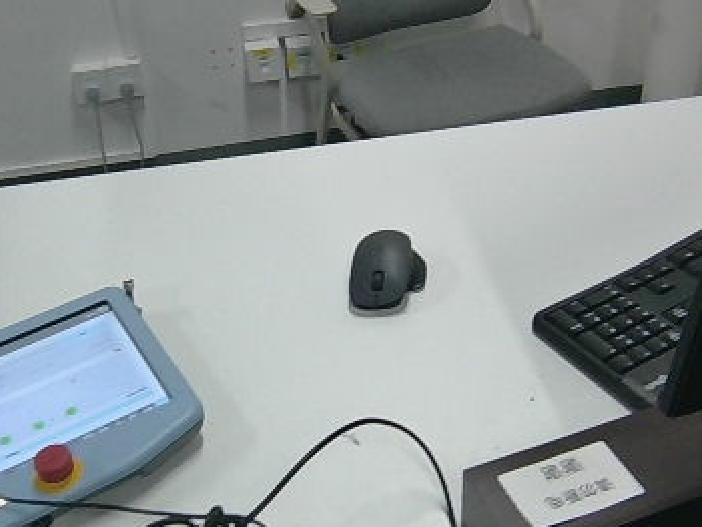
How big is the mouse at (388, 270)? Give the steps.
Real span ≈ 7.5 cm
Opposite edges: (352, 270), (426, 270)
Span in the image = 426 - 352 = 74 px
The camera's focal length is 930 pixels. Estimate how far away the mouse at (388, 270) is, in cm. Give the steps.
Distance from the camera = focal length · real span / span in the image = 930 · 7.5 / 74 = 94.3 cm
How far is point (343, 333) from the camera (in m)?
0.858
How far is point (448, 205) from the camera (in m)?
1.002
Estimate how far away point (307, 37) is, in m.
2.309
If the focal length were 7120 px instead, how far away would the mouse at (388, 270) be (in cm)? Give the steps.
Distance from the camera = focal length · real span / span in the image = 7120 · 7.5 / 74 = 721.6 cm
